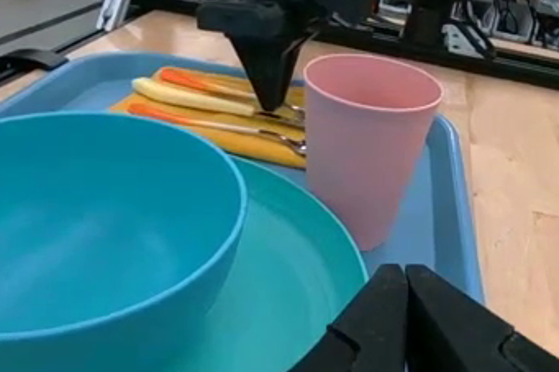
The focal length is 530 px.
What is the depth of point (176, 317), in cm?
19.2
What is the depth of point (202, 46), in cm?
60.6
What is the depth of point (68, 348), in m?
0.163
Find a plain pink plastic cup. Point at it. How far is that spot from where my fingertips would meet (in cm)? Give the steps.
Where the fingertips would meet: at (399, 285), depth ≈ 10.9 cm
Plain pink plastic cup: at (358, 87), depth ≈ 33.8 cm
Forward = object depth - fingertip depth = 33.8 - 10.9 = 22.9 cm
Right of the fingertips ≈ -0.4 cm
Down from the fingertips ≈ -8.6 cm
Distance = √(forward² + right² + down²) = √(22.9² + (-0.4)² + (-8.6)²) = 24.5 cm
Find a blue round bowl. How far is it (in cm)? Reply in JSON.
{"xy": [30, 246], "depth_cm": 26.2}
